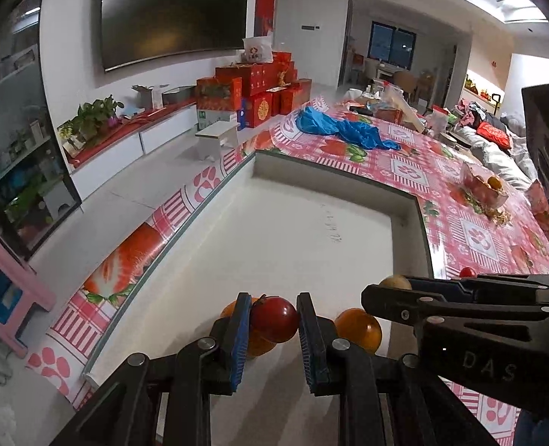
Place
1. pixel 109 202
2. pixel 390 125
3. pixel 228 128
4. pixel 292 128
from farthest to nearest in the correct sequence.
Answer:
1. pixel 228 128
2. pixel 109 202
3. pixel 390 125
4. pixel 292 128

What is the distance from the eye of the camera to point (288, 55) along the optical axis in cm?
205.6

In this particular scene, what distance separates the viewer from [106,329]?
0.111 m

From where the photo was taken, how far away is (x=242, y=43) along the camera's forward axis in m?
2.159

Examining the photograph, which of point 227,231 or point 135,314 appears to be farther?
point 227,231

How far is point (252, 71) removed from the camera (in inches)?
64.85

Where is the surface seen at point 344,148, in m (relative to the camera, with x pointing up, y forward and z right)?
(0.143, 0.411, 0.132)

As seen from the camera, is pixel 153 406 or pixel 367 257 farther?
pixel 367 257

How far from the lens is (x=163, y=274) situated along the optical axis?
161 millimetres

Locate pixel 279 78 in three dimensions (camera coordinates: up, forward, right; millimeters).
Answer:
(1621, 2245, 50)

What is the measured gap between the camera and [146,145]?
138.7cm

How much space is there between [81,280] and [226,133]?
1.192m

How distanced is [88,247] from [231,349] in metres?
1.197

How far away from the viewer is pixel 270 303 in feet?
0.360

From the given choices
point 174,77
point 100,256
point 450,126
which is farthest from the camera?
point 450,126

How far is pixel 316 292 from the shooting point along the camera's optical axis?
18.2cm

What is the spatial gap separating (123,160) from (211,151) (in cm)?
59.9

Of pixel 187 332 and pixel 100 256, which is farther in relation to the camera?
pixel 100 256

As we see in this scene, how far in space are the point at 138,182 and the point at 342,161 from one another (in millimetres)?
1314

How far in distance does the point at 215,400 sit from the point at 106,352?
79 mm

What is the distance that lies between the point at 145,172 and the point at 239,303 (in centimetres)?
151.9

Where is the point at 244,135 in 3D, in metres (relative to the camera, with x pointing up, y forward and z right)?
(0.713, 1.795, -0.244)

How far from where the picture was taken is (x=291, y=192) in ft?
0.916
